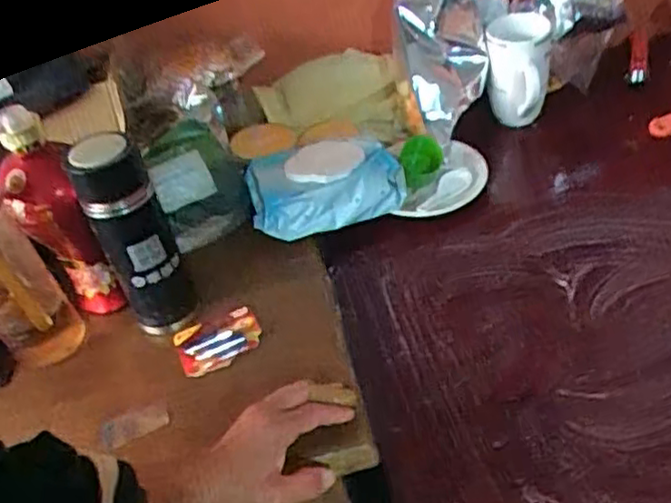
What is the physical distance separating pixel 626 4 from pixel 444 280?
48.3 centimetres

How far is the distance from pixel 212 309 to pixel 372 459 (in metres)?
0.258

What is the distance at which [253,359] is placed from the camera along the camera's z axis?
66.9 centimetres

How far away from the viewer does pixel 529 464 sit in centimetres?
55.2

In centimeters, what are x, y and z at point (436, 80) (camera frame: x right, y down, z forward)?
(14.3, -24.3, 94.6)

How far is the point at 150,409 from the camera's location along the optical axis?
0.666 m

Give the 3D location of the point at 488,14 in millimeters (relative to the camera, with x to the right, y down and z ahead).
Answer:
(208, -323, 906)

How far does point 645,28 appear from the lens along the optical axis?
97.6cm

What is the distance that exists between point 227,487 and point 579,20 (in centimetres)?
72.9

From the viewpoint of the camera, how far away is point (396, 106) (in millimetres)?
919

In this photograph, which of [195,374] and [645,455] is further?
[195,374]

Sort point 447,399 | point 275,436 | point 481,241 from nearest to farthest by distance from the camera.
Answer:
point 275,436, point 447,399, point 481,241

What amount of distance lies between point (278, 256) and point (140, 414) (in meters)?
0.236

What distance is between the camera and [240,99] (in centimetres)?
96.6

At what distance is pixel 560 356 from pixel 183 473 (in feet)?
1.171

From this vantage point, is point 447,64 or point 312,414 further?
point 447,64

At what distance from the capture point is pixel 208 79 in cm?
89.4

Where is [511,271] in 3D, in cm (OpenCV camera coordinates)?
(19.9, 2.3, 75.1)

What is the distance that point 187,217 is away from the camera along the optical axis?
0.777m

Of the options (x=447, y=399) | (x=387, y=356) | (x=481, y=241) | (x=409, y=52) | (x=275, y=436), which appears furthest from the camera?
(x=409, y=52)

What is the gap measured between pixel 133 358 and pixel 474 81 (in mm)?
560

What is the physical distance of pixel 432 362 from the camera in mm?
682

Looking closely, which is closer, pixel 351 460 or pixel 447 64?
pixel 351 460
